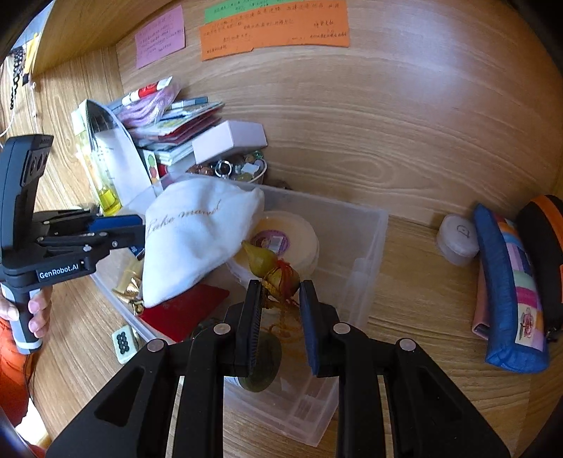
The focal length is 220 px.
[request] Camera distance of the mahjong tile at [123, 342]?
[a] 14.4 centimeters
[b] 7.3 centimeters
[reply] a
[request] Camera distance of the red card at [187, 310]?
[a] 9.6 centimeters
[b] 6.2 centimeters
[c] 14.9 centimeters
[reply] c
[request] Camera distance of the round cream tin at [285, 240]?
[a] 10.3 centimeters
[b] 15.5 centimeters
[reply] b
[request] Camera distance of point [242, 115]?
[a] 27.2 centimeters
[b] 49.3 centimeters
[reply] a
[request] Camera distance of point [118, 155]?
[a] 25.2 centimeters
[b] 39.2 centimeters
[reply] a
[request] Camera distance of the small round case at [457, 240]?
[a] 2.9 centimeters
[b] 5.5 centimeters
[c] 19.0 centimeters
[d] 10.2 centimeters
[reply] c
